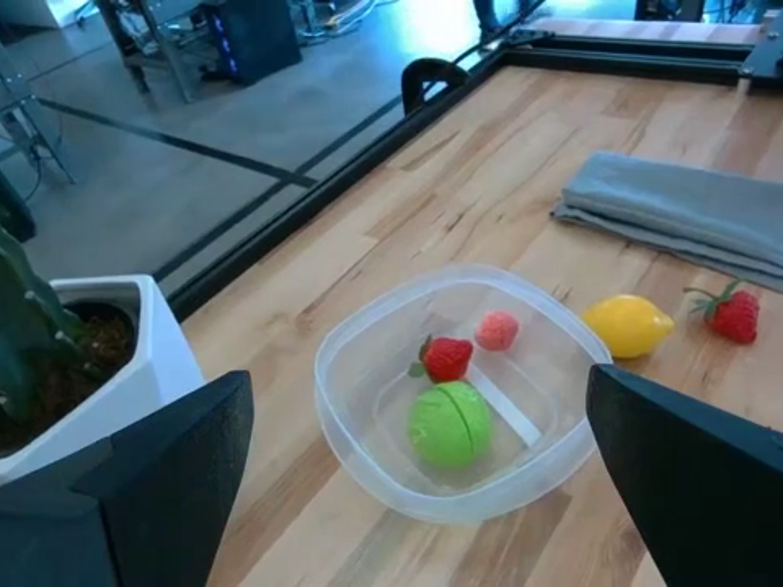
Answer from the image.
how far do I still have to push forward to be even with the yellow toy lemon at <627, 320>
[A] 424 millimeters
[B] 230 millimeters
B

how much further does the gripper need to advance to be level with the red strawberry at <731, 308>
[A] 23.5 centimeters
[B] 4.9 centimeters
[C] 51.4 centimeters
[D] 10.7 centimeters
A

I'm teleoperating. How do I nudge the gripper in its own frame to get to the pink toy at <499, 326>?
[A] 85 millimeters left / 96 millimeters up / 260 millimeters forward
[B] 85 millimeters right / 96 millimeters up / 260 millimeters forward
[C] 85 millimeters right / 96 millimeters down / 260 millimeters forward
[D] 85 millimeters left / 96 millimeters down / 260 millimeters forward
C

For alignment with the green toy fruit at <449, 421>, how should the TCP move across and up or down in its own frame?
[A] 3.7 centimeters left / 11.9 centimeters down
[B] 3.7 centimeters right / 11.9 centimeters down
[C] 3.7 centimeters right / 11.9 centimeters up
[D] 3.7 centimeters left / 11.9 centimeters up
B

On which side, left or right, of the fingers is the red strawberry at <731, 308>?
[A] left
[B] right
B

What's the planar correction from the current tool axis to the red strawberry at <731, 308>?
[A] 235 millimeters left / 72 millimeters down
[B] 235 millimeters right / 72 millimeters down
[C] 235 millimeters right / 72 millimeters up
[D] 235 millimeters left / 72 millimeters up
B

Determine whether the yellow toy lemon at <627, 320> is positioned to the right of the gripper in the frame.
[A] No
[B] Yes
B

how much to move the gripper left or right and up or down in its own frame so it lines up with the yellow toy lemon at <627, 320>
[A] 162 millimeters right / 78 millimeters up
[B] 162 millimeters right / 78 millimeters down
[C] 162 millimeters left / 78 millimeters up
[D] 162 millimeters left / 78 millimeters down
B

